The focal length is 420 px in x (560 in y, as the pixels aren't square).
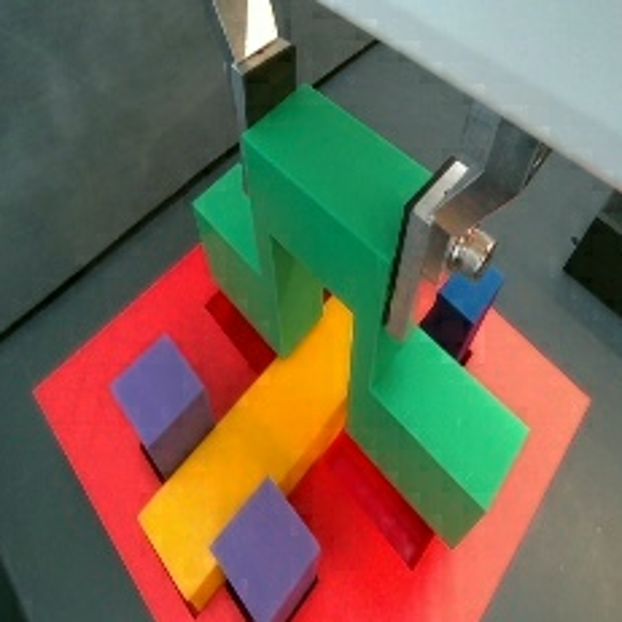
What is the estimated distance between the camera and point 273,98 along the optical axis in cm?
14.9

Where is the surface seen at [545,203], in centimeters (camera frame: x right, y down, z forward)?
(21.6, -7.4, 39.0)

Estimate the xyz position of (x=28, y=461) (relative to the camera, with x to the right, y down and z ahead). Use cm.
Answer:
(-18.8, 7.5, 27.2)

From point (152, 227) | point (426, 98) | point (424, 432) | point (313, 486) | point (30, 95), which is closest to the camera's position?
point (424, 432)

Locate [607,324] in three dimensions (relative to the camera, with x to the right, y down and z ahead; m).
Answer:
(0.235, 0.008, 0.335)

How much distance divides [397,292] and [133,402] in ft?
0.386

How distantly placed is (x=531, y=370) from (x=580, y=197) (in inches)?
8.35

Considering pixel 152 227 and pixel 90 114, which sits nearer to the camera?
pixel 90 114

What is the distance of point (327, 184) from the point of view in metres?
0.133

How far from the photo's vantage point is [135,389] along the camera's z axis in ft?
0.587

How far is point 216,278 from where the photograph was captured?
0.239 m

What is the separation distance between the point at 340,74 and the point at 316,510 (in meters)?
0.371

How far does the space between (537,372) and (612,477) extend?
92mm

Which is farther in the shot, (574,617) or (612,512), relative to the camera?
(612,512)

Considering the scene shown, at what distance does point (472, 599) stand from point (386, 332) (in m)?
0.122

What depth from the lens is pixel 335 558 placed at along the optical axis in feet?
0.670

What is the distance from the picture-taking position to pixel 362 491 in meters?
0.260

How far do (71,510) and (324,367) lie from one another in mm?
180

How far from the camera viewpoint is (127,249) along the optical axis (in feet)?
1.154

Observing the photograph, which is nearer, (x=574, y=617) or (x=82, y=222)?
(x=574, y=617)

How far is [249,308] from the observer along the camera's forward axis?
0.732 ft

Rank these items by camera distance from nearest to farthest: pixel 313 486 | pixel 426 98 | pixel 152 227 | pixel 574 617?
pixel 313 486, pixel 574 617, pixel 152 227, pixel 426 98

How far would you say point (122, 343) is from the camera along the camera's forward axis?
0.251 metres
